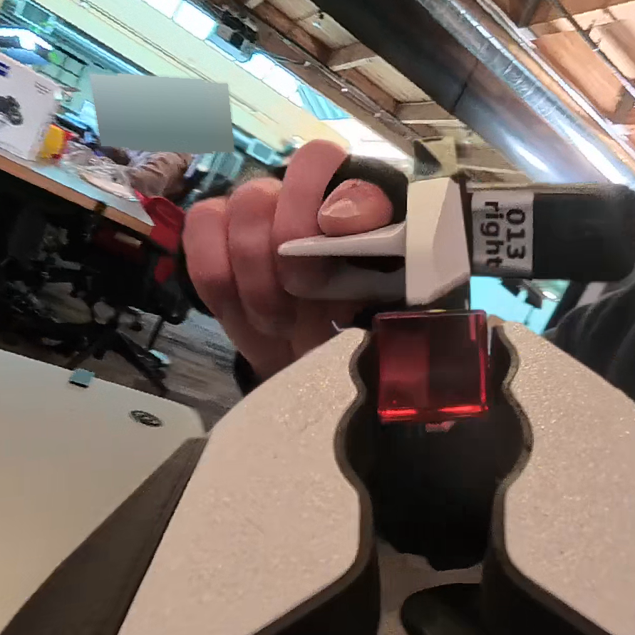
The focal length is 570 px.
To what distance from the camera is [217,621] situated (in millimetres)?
66

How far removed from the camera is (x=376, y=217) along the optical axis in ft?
0.641

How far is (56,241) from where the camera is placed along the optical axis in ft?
10.584

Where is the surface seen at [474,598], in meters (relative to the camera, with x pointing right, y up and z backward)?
(0.126, -0.225, -0.420)

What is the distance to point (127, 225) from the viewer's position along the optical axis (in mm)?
1721

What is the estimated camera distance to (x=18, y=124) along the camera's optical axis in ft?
5.873

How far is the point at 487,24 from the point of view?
400.9cm

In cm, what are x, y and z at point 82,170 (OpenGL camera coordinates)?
(-73.6, 46.6, -218.4)

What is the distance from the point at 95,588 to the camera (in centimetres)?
7.3

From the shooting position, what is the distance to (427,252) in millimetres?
145

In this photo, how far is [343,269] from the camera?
219 mm
